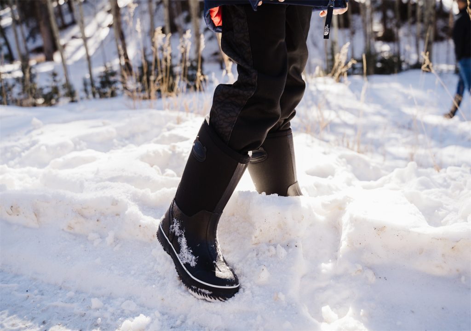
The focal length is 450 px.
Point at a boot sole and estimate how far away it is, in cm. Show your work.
Position in the image: (193, 281)
Endpoints: (157, 238), (224, 300)
Size in the image = √((224 − 157)² + (300 − 238)²) = 91 px
Real size ≈ 16.5 cm
Depth = focal length × real size / size in the image = 450 × 16.5 / 91 = 81.6 cm
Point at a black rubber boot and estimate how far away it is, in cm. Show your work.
Position in the image: (203, 217)
Endpoints: (196, 296), (206, 122)
Size in the image = √((206 − 196)² + (296 − 122)²) = 174 px
Real size ≈ 32.1 cm
Depth = focal length × real size / size in the image = 450 × 32.1 / 174 = 83.0 cm
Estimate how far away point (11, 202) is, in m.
0.995
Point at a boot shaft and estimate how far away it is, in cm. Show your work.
Position in the image: (275, 166)
Endpoints: (275, 133), (275, 193)
Size in the image = 193 − 133 = 60 px
Real size ≈ 13.2 cm
Depth = focal length × real size / size in the image = 450 × 13.2 / 60 = 99.0 cm
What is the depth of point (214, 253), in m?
0.840
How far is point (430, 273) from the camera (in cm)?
85.3
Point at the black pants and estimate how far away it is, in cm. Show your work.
Position in the image: (261, 73)
Endpoints: (240, 152), (278, 5)
Size in the image = √((278 − 240)² + (152 − 5)²) = 152 px
Real size ≈ 26.9 cm
Depth = focal length × real size / size in the image = 450 × 26.9 / 152 = 79.6 cm
